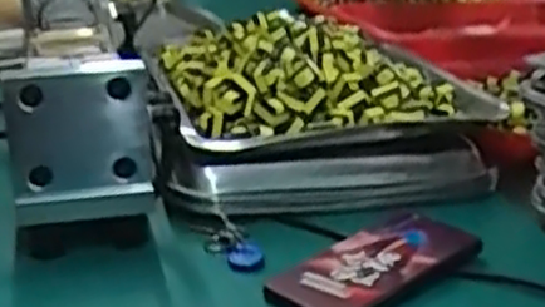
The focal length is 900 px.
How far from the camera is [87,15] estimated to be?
3.272ft

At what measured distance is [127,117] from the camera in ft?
2.200

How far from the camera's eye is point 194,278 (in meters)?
0.658

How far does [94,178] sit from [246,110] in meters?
0.177

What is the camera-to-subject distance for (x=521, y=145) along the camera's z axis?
0.779m

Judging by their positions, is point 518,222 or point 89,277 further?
point 518,222

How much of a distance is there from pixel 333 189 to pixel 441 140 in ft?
0.346

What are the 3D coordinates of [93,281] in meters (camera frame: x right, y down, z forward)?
(-0.134, 0.096, 0.664)

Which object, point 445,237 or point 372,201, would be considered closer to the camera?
point 445,237

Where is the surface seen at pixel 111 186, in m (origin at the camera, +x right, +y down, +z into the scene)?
(-0.120, 0.024, 0.663)

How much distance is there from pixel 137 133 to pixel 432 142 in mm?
260

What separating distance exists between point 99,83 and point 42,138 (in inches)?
2.54

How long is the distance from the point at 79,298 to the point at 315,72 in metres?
0.298

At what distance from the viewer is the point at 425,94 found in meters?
0.833

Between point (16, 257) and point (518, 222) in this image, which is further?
point (518, 222)

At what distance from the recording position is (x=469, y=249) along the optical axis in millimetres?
654

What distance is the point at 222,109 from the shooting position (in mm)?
800

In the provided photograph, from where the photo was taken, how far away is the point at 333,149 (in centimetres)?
77.5

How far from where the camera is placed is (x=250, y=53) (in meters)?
0.839

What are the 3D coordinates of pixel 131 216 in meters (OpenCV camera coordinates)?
(-0.107, 0.048, 0.678)

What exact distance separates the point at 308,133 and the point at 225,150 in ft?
0.259
